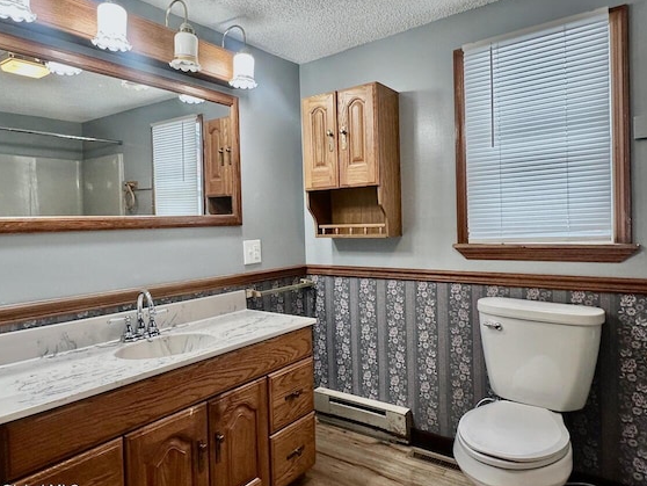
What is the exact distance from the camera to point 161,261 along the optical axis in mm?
1987

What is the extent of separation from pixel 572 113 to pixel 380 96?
0.86m

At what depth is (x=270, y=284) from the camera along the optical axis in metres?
2.52

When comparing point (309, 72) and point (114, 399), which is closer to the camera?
point (114, 399)

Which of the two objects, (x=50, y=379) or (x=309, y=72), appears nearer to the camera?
(x=50, y=379)

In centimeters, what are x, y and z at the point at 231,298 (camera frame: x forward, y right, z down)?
(226, -47, 28)

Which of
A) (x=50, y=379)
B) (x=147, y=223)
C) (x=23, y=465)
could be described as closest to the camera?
(x=23, y=465)

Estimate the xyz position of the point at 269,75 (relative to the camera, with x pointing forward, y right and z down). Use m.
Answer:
(2.54, -0.31, -0.97)

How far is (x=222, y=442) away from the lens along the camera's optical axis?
1624mm

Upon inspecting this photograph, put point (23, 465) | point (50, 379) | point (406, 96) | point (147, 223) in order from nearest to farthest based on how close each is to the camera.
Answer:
point (23, 465), point (50, 379), point (147, 223), point (406, 96)

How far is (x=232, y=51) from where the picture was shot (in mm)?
2252

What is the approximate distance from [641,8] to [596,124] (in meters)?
0.45

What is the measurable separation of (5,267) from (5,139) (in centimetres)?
44

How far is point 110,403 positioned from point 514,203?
1.81 m

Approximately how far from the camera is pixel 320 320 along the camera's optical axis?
2742 millimetres

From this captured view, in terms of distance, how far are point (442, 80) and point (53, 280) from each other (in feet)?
6.38

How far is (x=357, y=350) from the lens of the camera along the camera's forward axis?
8.45 ft

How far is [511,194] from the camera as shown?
206 centimetres

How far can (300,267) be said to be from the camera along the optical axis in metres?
2.72

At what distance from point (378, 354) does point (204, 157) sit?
4.65 feet

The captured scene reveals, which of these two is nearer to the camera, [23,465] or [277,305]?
[23,465]

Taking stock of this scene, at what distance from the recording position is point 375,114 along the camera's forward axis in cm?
218

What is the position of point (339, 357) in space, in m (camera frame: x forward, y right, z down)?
(2.66, 0.09, 0.69)
